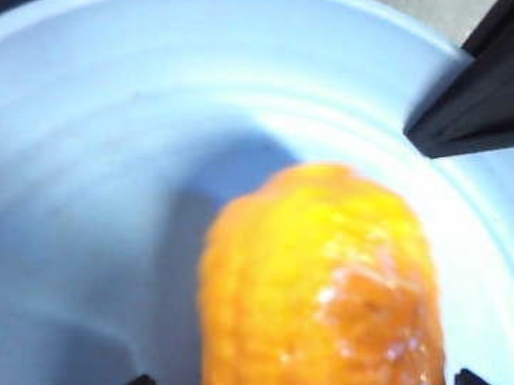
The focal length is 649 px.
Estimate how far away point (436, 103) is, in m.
0.151
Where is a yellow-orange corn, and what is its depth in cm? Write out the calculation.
Pixel: (325, 364)
Opposite edges: (203, 375), (442, 368)
Size in the image = √((442 - 203)² + (375 - 368)²) = 239 px
True size ≈ 4.3 cm
Depth = focal length × true size / size in the image = 649 × 4.3 / 239 = 11.7 cm
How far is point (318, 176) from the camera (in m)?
0.122
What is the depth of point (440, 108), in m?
0.149
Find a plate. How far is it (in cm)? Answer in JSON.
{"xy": [11, 176], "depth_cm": 12.3}
